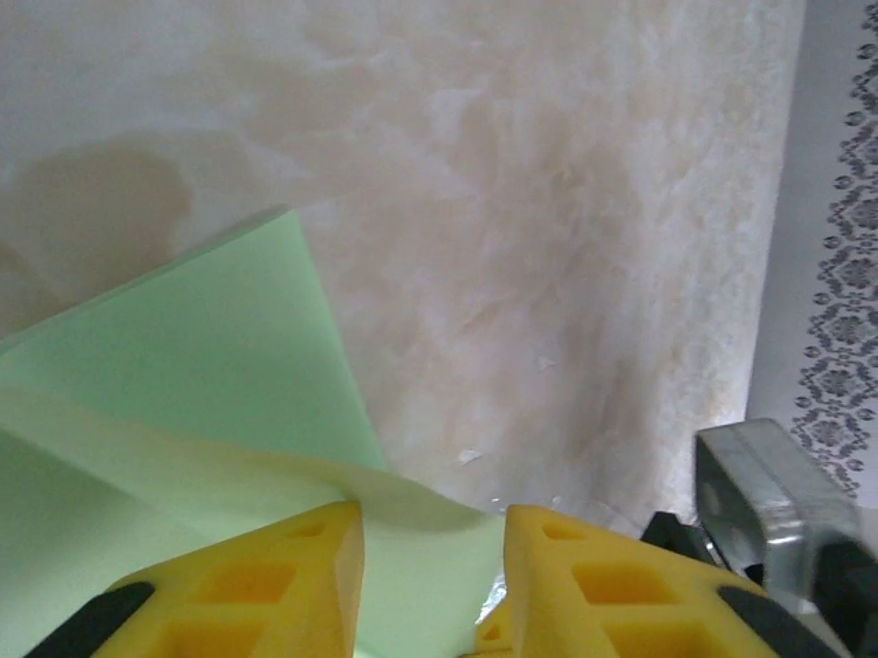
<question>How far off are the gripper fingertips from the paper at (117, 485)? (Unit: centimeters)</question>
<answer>roughly 5.7 centimeters</answer>
